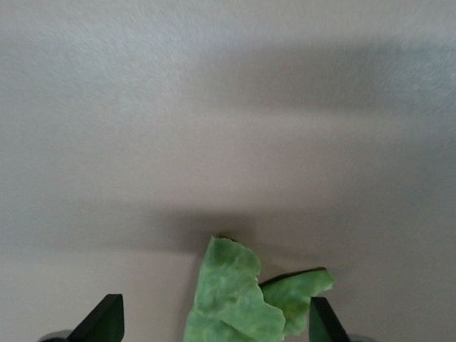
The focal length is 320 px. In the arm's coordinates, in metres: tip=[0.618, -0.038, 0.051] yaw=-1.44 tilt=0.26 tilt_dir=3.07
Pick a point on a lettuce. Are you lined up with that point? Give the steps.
Lettuce: pixel (235, 316)
Where the gripper would land: (224, 264)
Error right in the picture ≈ 0.007 m
Error up in the picture ≈ -0.031 m
Picture right, in the arm's axes = (cos(yaw), sin(yaw)) = (cos(-1.44), sin(-1.44)) = (0.130, -0.991)
Picture up, in the arm's axes = (-sin(yaw), cos(yaw)) = (0.991, 0.130)
Move = error right × picture right + error up × picture up = 0.007 × (0.130, -0.991) + (-0.031) × (0.991, 0.130) = (-0.030, -0.011) m
Goal = tip + move = (0.618, -0.038) + (-0.030, -0.011) = (0.588, -0.049) m
Length of the move = √((-0.030)² + (-0.011)²) = 0.032 m
Lined up (within 0.02 m)? 0.032 ≥ 0.02, so no
